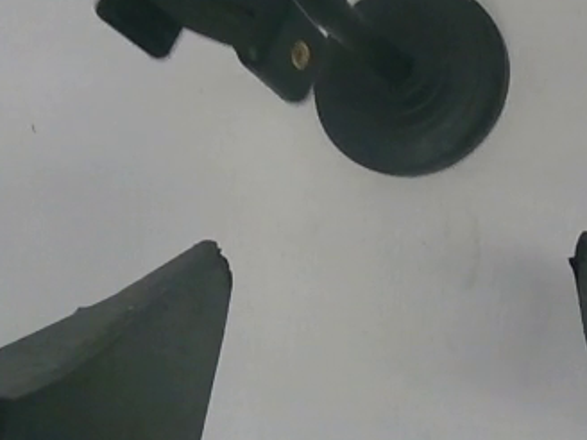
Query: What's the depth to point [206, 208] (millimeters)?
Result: 441 mm.
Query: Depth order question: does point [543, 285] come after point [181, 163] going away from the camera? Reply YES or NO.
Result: NO.
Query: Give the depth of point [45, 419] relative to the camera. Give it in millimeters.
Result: 81 mm.
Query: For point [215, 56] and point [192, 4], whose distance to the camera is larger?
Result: Point [215, 56].
